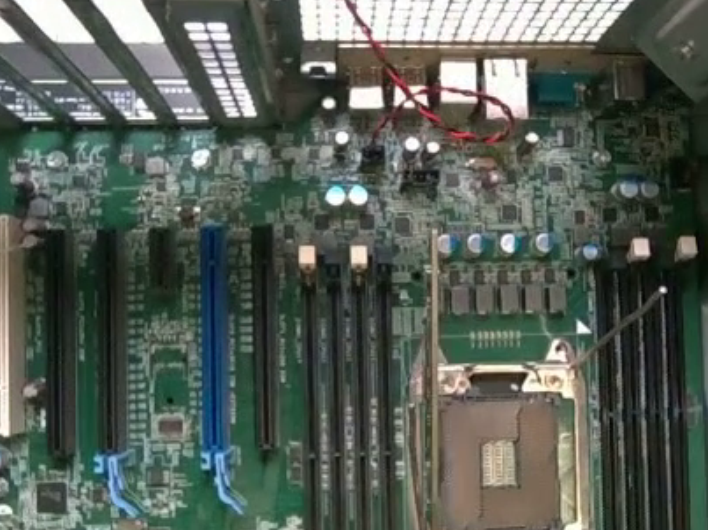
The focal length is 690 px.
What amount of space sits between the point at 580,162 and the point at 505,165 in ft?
0.11

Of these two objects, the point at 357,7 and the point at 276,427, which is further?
the point at 276,427

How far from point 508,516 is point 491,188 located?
13.9cm

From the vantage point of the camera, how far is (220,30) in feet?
0.68

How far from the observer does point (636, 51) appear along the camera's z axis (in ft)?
0.90

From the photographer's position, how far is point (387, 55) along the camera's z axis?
27.3 centimetres

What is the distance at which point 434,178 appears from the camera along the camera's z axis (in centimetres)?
28.9

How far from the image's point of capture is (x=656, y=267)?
0.939 ft

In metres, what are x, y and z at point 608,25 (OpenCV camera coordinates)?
(0.093, -0.087, 0.254)

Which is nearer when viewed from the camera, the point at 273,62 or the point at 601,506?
the point at 273,62

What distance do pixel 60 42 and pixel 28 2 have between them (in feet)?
0.07

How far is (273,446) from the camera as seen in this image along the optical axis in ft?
0.90

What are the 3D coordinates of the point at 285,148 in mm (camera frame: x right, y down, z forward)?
(-29, -49, 298)

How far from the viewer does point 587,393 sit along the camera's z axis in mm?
289

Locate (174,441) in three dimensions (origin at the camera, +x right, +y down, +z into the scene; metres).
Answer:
(-0.073, 0.073, 0.282)

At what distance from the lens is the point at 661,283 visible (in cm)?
29.1

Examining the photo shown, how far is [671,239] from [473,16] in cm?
13.3

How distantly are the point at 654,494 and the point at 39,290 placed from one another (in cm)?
27.0

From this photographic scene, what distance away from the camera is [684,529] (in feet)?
0.92

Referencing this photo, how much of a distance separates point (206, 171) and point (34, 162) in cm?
7.1

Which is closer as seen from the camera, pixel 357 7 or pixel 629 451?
pixel 357 7
